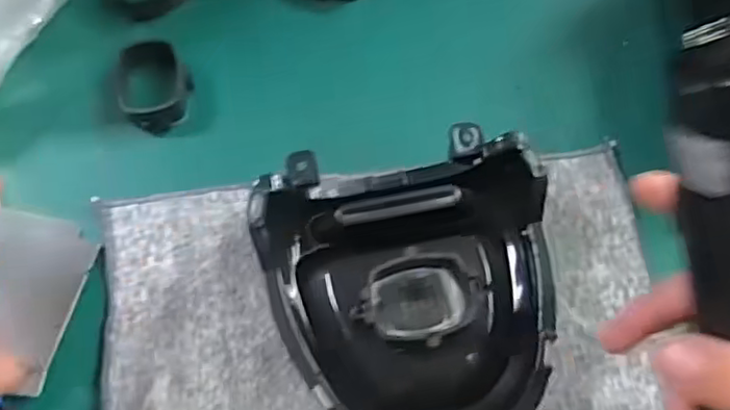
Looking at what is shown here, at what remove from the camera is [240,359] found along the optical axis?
0.313m

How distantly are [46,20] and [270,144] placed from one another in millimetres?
147

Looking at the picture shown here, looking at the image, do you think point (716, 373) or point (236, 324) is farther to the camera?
point (236, 324)

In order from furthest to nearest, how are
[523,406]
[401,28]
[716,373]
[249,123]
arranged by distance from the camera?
[401,28]
[249,123]
[523,406]
[716,373]

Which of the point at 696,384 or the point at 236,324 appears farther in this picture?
the point at 236,324

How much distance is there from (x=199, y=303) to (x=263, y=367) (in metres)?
0.044

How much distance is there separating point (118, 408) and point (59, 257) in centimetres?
9.2

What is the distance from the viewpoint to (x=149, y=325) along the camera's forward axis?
32.1cm

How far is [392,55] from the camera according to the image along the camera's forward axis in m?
0.460

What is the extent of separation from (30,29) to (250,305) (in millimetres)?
200

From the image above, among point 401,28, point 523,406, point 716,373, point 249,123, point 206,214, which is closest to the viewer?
point 716,373

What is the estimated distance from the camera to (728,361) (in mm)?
213

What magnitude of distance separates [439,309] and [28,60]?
0.262 meters

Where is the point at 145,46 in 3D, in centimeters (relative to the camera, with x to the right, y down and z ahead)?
(-11.9, -8.6, 35.5)

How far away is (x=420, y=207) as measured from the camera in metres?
0.306

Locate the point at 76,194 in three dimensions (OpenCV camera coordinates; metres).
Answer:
(-0.159, -0.006, 0.357)

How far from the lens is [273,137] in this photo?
0.425 m

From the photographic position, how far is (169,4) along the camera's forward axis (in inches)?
15.30

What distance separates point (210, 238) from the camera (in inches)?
12.86

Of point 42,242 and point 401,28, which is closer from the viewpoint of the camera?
point 42,242

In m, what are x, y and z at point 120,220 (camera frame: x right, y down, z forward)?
(-0.128, 0.008, 0.340)

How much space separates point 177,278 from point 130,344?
1.52 inches

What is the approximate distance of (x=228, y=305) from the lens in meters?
0.318
